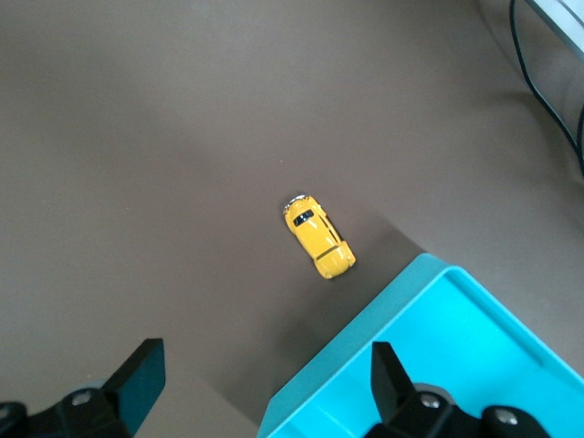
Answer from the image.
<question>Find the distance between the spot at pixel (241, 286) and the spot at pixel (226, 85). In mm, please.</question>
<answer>Close to 254 mm.</answer>
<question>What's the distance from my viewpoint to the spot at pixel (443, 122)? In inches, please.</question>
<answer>It's roughly 16.4 in from the lens.</answer>
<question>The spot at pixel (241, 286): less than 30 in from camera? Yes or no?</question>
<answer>Yes</answer>
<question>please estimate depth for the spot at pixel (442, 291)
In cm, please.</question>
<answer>About 44.5 cm from the camera.</answer>
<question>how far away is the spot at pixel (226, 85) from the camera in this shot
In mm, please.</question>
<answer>Roughly 427 mm from the viewpoint.</answer>
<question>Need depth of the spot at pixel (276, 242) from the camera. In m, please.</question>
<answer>The camera is 0.454 m from the spot at pixel (276, 242).</answer>
